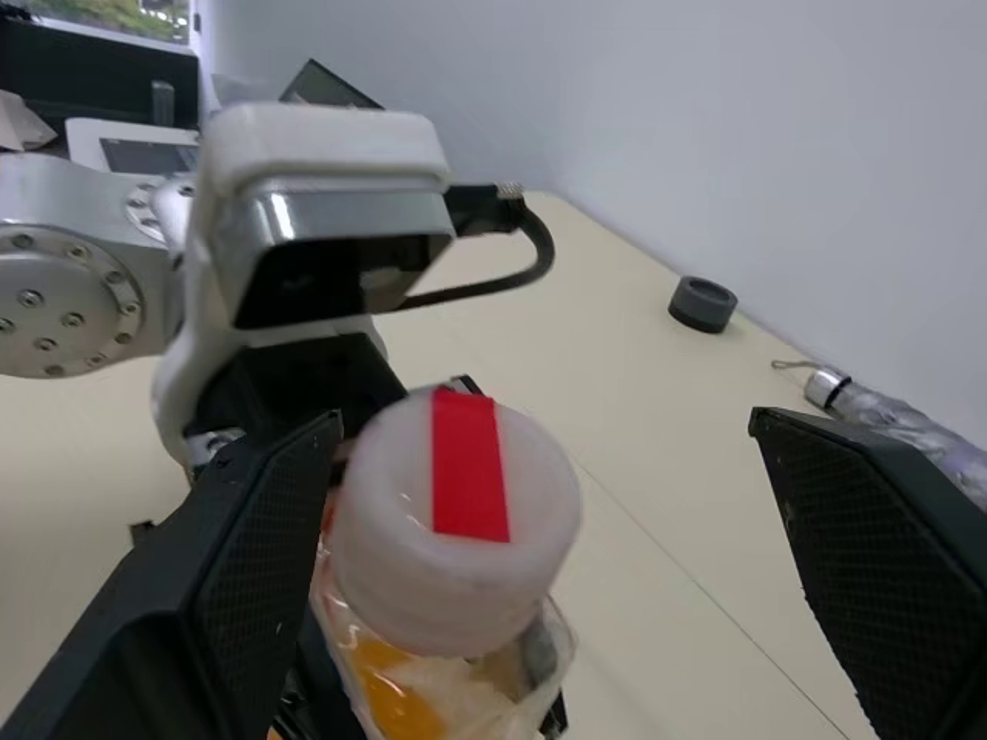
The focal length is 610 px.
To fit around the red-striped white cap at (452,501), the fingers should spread 38 millimeters.
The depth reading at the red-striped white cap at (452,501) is 97 millimeters.
